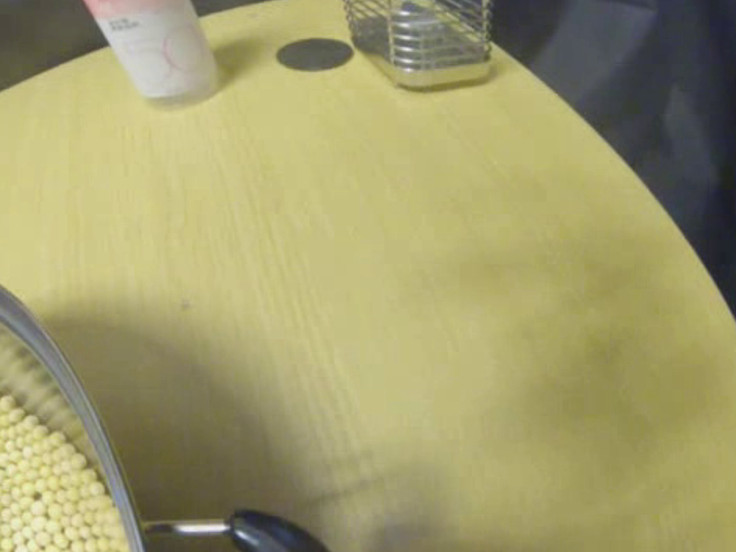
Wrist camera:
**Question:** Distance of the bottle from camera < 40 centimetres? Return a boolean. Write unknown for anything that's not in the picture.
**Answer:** True

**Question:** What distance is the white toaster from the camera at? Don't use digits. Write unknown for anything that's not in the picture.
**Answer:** unknown

